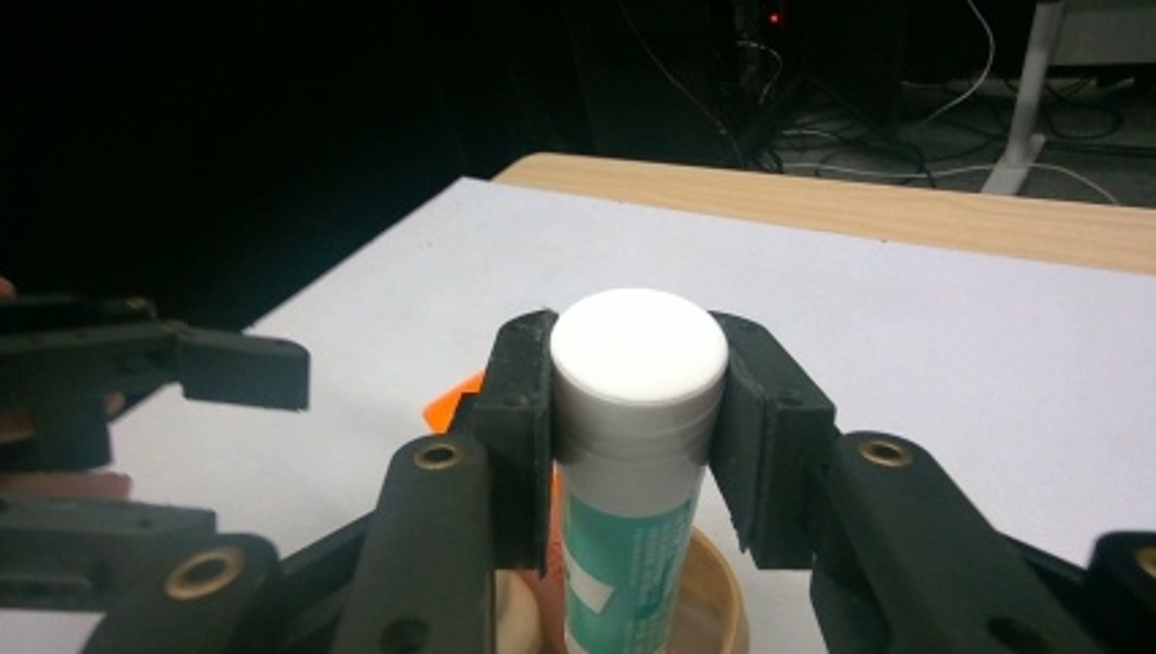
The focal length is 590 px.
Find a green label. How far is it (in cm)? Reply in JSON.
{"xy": [622, 551], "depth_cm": 10.2}
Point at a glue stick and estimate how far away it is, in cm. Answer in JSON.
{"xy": [636, 341], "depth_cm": 9.1}
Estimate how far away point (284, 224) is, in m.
1.211
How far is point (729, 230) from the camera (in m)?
0.406
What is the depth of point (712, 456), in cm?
9.4
